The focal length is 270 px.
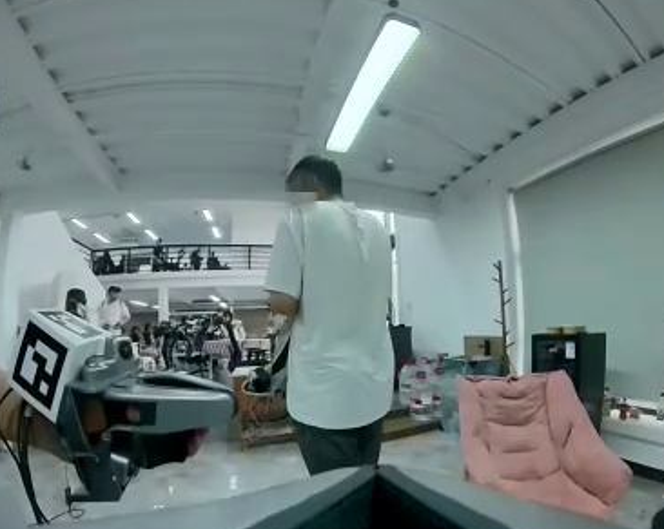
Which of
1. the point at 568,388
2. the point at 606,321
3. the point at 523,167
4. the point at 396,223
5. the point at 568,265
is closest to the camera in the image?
the point at 568,388

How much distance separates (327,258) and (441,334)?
3.109 m

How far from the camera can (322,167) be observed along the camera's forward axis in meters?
1.071

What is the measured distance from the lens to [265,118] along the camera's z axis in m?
2.391

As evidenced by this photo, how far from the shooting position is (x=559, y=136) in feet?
6.296

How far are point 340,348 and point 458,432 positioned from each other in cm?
224.9

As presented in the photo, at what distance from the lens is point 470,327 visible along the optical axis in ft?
9.491

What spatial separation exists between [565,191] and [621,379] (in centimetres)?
177.1

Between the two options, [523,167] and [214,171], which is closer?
[523,167]

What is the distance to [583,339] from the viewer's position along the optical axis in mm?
1218

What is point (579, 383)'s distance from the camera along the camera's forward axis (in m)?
1.145

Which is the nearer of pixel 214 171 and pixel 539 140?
pixel 539 140

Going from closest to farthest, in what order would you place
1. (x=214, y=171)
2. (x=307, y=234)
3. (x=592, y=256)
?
(x=307, y=234) < (x=592, y=256) < (x=214, y=171)

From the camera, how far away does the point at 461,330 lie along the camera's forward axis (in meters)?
3.029

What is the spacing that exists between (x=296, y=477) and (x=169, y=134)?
3177 mm

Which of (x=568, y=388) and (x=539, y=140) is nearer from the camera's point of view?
(x=568, y=388)

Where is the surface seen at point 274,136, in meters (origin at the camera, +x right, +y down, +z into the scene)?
(-0.539, -1.192, 2.562)

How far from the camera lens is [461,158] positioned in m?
2.846

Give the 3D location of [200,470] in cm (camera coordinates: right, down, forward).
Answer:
(-121.6, 168.1, 185.9)

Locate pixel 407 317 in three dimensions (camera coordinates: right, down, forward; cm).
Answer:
(124.5, 86.8, 435.4)

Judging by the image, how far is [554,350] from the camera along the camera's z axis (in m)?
1.377

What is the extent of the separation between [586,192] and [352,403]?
2.660 metres
